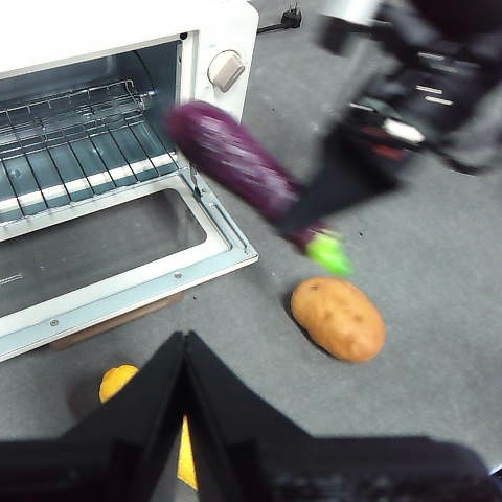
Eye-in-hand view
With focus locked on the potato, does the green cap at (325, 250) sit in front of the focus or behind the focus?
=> in front of the focus
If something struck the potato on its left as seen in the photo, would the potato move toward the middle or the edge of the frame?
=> the edge
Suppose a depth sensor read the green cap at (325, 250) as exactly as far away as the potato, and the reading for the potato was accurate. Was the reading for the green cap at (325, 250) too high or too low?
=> too high
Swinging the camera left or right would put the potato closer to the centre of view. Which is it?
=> right
